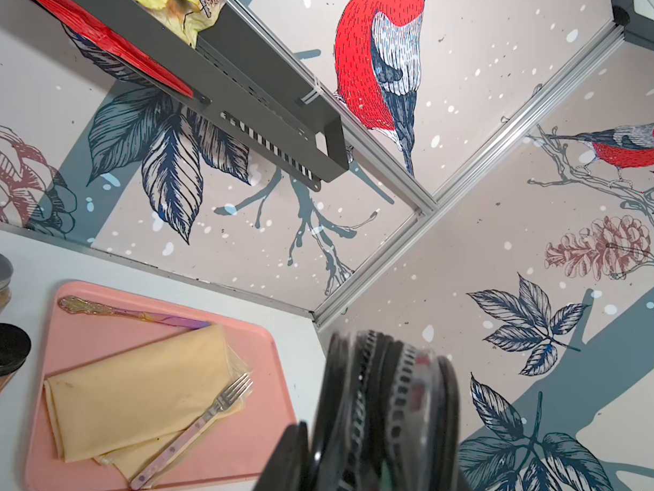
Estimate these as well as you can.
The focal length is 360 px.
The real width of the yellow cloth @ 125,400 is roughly 4.8 inches.
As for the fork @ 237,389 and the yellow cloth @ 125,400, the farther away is the fork.
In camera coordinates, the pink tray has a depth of 20.4 inches.
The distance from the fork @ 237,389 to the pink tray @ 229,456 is 3.7 inches.
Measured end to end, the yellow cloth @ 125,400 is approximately 9.7 inches.
